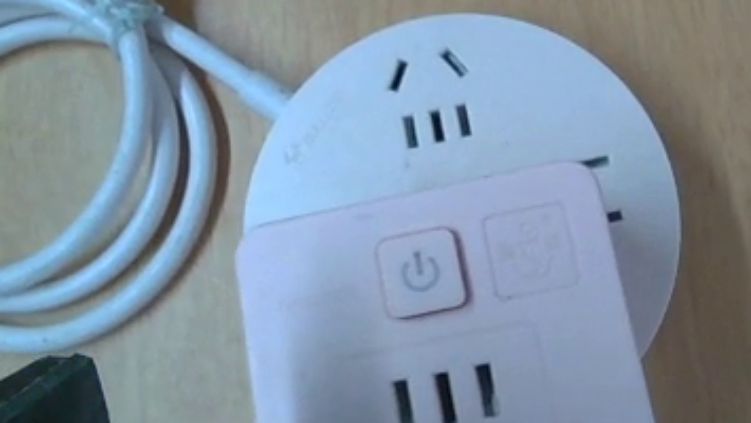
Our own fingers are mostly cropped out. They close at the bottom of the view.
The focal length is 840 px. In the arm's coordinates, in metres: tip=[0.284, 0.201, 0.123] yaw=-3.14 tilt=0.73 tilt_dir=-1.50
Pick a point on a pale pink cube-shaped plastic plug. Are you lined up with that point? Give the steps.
Pale pink cube-shaped plastic plug: at (458, 390)
Where the gripper would land, going straight down: (493, 389)
Gap right in the image ≈ -0.005 m
Gap up in the image ≈ 0.000 m
Image right, in the arm's axes = (cos(yaw), sin(yaw)) = (cos(-3.14), sin(-3.14)) = (-1.000, -0.002)
Image up, in the arm's axes = (-sin(yaw), cos(yaw)) = (0.002, -1.000)
Move = gap right × image right + gap up × image up = -0.005 × (-1.000, -0.002) + 0.000 × (0.002, -1.000) = (0.005, 0.000) m
Target = tip + move = (0.284, 0.201) + (0.005, 0.000) = (0.289, 0.201) m
Distance to move = √(0.005² + 0.000²) = 0.005 m
Lined up (within 0.02 m)? 0.005 < 0.02, so yes
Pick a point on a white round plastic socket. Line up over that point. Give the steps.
White round plastic socket: at (525, 83)
Where the gripper would land, going straight down: (493, 389)
Gap right in the image ≈ 0.005 m
Gap up in the image ≈ 0.065 m
Image right, in the arm's axes = (cos(yaw), sin(yaw)) = (cos(-3.14), sin(-3.14)) = (-1.000, -0.002)
Image up, in the arm's axes = (-sin(yaw), cos(yaw)) = (0.002, -1.000)
Move = gap right × image right + gap up × image up = 0.005 × (-1.000, -0.002) + 0.065 × (0.002, -1.000) = (-0.005, -0.065) m
Target = tip + move = (0.284, 0.201) + (-0.005, -0.065) = (0.279, 0.136) m
Distance to move = √((-0.005)² + (-0.065)²) = 0.065 m
Already lined up (within 0.02 m)? 0.065 ≥ 0.02, so no
